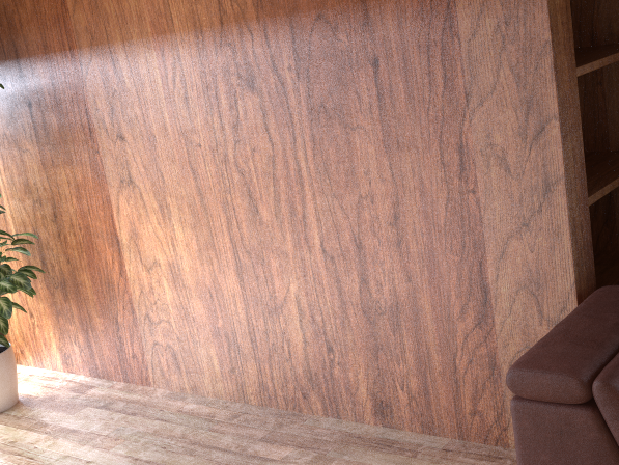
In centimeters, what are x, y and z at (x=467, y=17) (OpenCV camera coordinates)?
(44, -61, 258)

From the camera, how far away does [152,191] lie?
360 cm

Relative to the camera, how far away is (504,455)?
287cm

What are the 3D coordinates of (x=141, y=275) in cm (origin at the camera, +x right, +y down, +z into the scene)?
(-69, 18, 378)

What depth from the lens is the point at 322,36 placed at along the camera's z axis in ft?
9.52

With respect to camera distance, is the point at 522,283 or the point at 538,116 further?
the point at 522,283

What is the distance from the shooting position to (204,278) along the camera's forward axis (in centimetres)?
355

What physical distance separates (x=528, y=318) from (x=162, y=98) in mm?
1573

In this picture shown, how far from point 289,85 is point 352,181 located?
0.38 m

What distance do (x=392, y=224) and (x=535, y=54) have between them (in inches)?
28.8

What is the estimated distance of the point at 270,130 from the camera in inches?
124

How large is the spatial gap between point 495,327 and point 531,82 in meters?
0.76

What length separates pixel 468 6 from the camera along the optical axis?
101 inches

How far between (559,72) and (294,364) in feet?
4.87

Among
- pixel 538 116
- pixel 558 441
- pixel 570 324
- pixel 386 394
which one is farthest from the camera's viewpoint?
pixel 386 394

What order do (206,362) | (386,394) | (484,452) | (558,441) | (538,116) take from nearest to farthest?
(558,441), (538,116), (484,452), (386,394), (206,362)

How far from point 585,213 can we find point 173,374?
1924 millimetres

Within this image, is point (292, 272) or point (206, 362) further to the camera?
point (206, 362)

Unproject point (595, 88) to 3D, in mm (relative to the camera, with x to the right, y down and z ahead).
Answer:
(1025, -515, 3267)

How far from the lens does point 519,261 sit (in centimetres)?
269

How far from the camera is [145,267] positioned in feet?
12.3

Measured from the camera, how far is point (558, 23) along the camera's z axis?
2.48 meters

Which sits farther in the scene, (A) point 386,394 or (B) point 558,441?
(A) point 386,394
